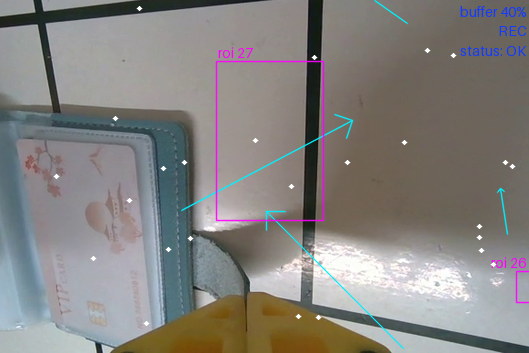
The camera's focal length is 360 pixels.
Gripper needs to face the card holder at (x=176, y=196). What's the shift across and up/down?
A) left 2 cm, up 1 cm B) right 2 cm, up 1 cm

A

